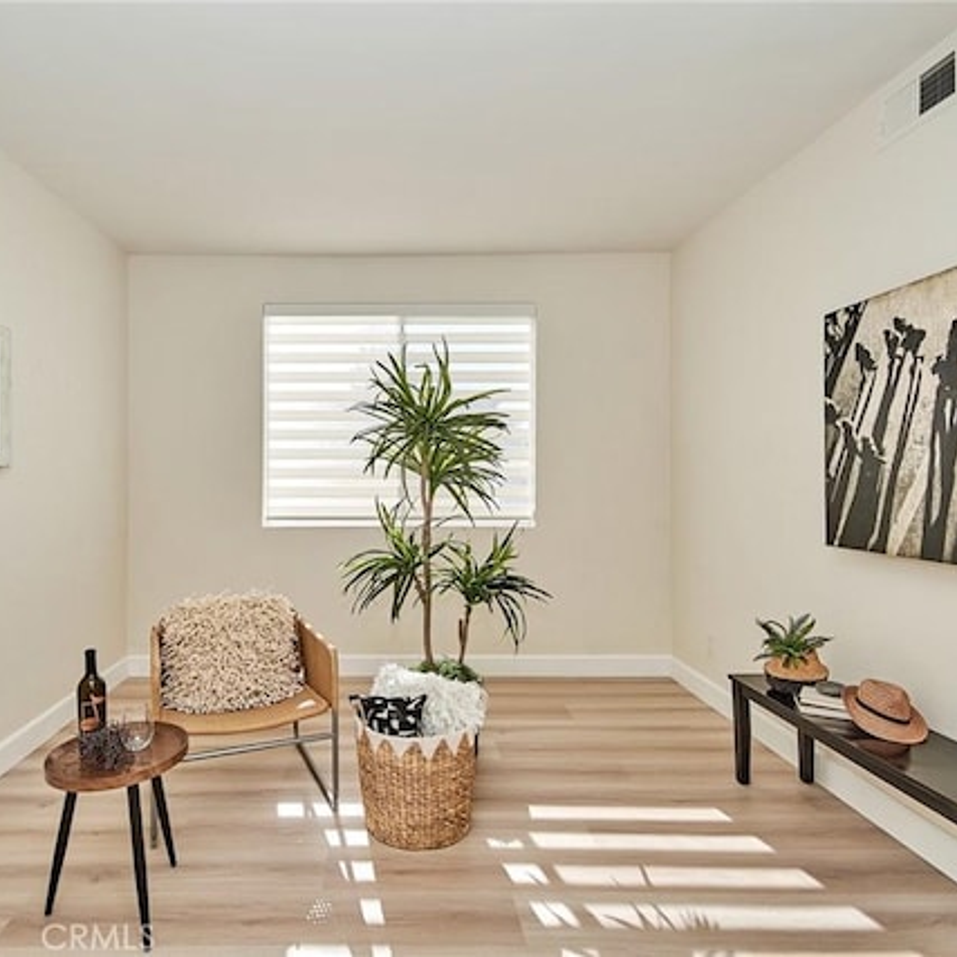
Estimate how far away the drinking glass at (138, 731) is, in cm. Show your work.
Opposite edges: (136, 706), (136, 752)
Physical size ≈ 13.8 cm
Apparent size = 752 − 706 = 46 px
Focal length ≈ 690 px
Distance = focal length × physical size / apparent size = 690 × 13.8 / 46 = 207.0 cm
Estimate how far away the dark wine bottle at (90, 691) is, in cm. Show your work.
Opposite edges: (92, 648), (91, 733)
Physical size ≈ 25.9 cm
Apparent size = √((92 − 91)² + (733 − 648)²) = 85 px
Distance = focal length × physical size / apparent size = 690 × 25.9 / 85 = 210.2 cm
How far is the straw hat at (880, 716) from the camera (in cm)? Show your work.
Opposite edges: (841, 696), (928, 725)
Physical size ≈ 28.2 cm
Apparent size = √((928 − 841)² + (725 − 696)²) = 92 px
Distance = focal length × physical size / apparent size = 690 × 28.2 / 92 = 211.5 cm
